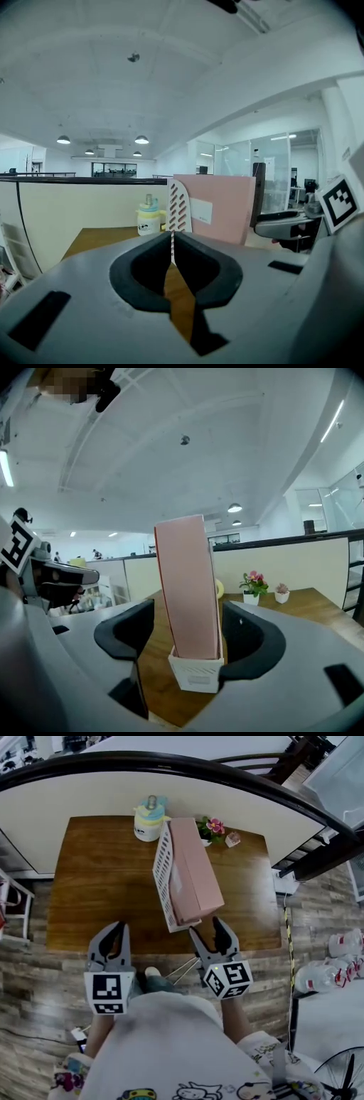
At what distance from the camera does the point at (154,135) appear? Tell me briefly. About 16.4 feet from the camera.
If I'm looking through this camera, how far away is the file holder itself located at (178,207)? Tell me briefly. Roughly 1.1 feet from the viewpoint.
In this picture, how far from the camera is the point at (118,149)? Answer in a sentence. It's about 16.7 feet away.
quick q: the point at (111,134) farther from cam than the point at (75,192)? Answer yes or no. Yes
Which is nearest the camera out of the point at (95,213) and the point at (164,114)? Answer in a sentence. That would be the point at (95,213).
In three-dimensional space, how far apart are the point at (71,215) and the file holder itself located at (178,207)? Tell me briefly. Approximately 2.0 feet.
